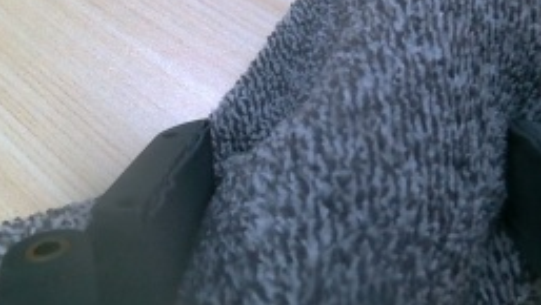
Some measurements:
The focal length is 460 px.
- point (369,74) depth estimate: 8.3 cm
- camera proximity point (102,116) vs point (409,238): Point (409,238)
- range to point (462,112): 8.2 cm
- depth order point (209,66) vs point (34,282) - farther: Point (209,66)
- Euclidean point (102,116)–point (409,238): 9.5 cm
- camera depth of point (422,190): 7.6 cm
